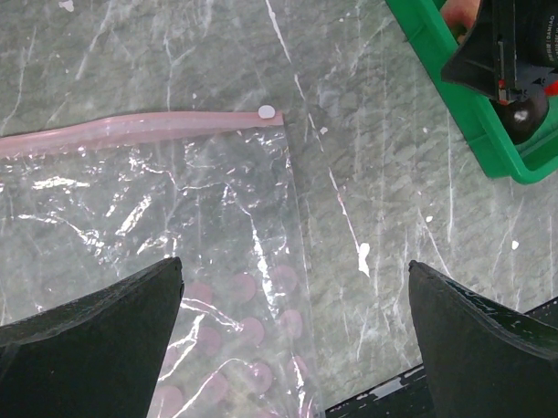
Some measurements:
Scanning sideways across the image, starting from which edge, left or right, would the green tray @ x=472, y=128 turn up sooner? right
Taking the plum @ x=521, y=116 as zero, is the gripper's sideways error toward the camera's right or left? left
